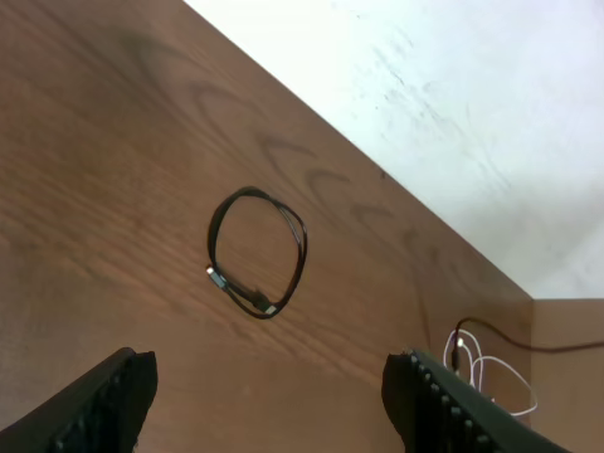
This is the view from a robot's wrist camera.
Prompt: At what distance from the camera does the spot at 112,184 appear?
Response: 0.404 m.

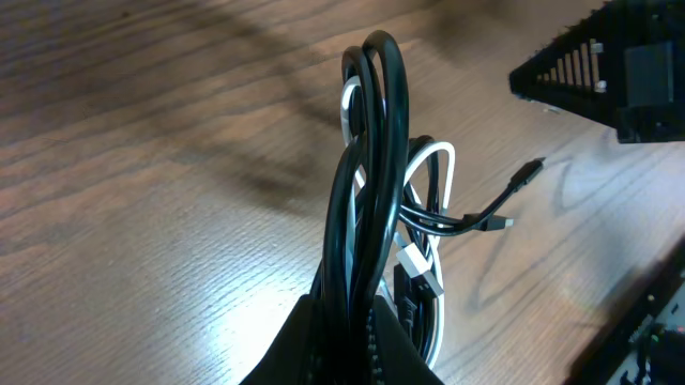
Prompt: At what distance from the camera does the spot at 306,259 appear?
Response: 0.251 m.

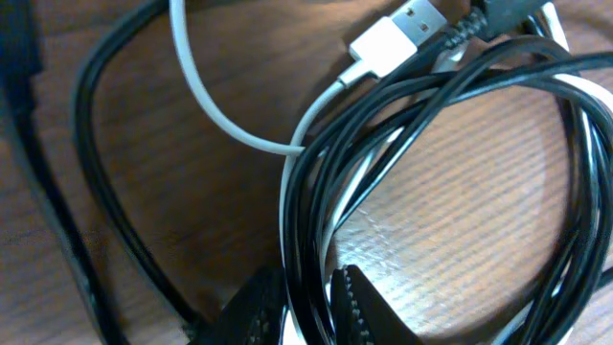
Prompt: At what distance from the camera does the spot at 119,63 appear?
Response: 0.078 m.

